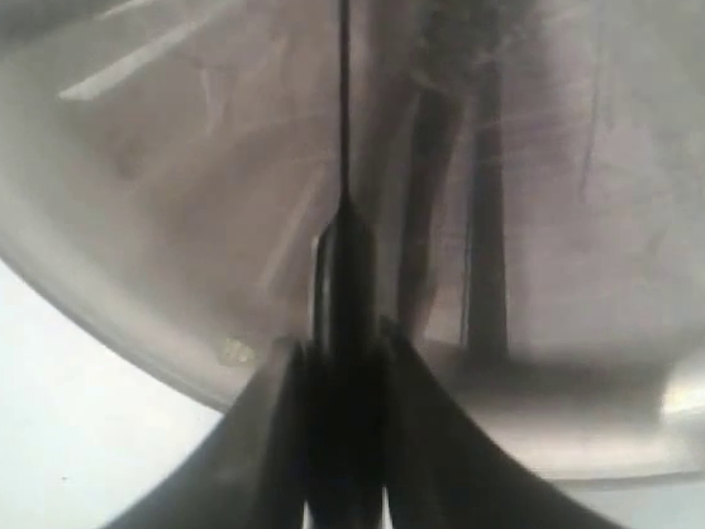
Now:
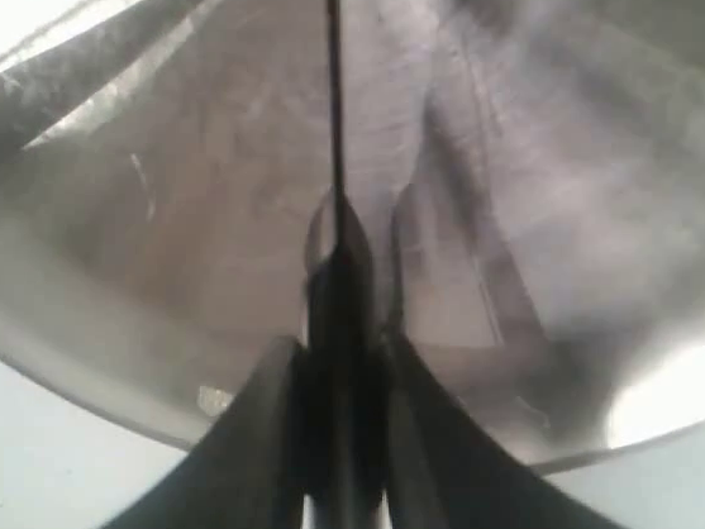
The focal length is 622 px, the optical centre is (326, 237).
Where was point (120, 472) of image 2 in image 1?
[85, 436]
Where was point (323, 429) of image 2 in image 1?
moved
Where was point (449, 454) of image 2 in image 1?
on the gripper
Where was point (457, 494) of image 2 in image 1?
on the gripper
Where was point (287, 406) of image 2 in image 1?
on the gripper
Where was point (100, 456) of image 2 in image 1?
[69, 415]
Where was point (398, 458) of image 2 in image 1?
on the gripper
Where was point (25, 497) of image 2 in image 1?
out of view
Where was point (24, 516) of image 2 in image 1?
out of view
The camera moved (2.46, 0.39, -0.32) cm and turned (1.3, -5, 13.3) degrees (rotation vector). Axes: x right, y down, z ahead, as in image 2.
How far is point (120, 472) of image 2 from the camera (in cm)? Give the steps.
In image 1: (85, 436)
Lens distortion: small
Corrected for the turn = (85, 436) rotated by (-1.3, 5, -13.3) degrees = (196, 489)
Parallax in x = 196 - 120 = 76 px
Pixels from centre = 196 - 326 = -130 px
Depth = (focal length × move right - pixels from centre × move ahead) / parallax = (622 × 2.46 - (-130) × (-0.32)) / 76 = (1530.12 - 41.6) / 76 = 1488.52 / 76 = 19.6 cm
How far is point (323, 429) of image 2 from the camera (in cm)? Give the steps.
In image 1: it moved, so can't triangulate
Depth by eye ≈ 10.8 cm
